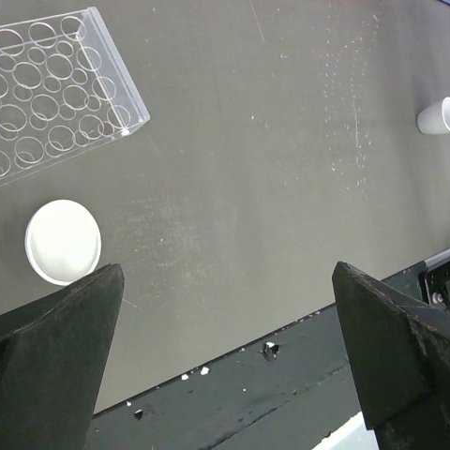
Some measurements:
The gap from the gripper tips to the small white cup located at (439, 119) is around 43.7cm.
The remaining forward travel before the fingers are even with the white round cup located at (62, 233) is 5.8cm.
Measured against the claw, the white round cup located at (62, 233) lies left.
